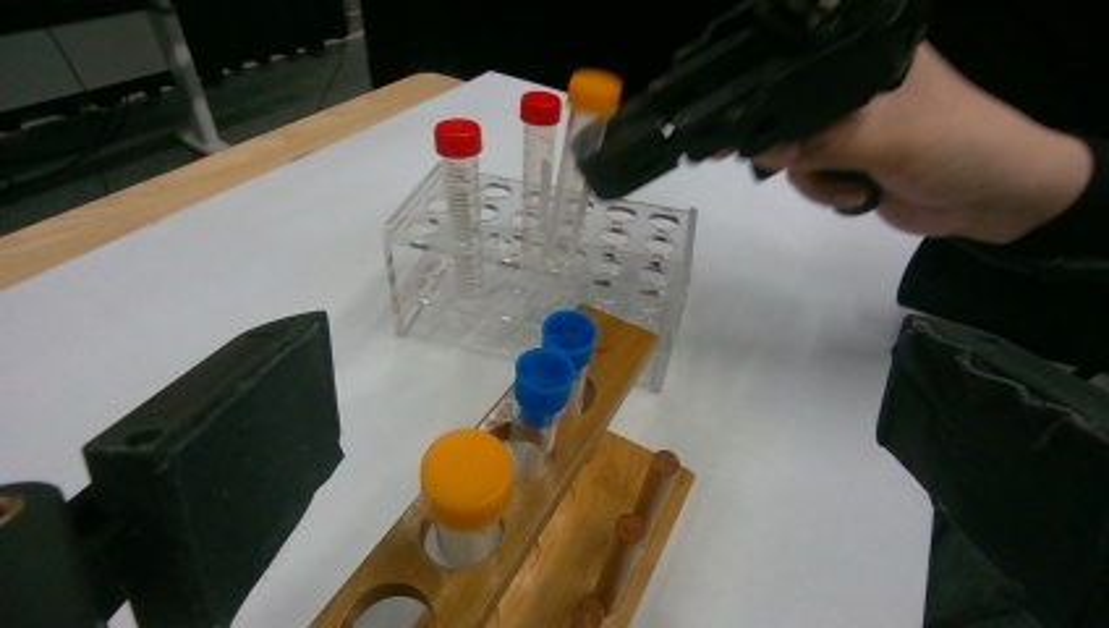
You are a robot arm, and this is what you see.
(1) Going from the blue cap near (545, 370) to the orange cap near (466, 459), what are the camera-frame left/right, up/down and forward/back distances?
Solution: Left: 0.017 m; down: 0.017 m; back: 0.028 m.
(2) Is the orange cap near (466, 459) less than 0.04 m in width?
A) No B) Yes
Solution: B)
(3) Does the blue cap near (545, 370) have a width below 0.03 m?
A) No B) Yes
Solution: B)
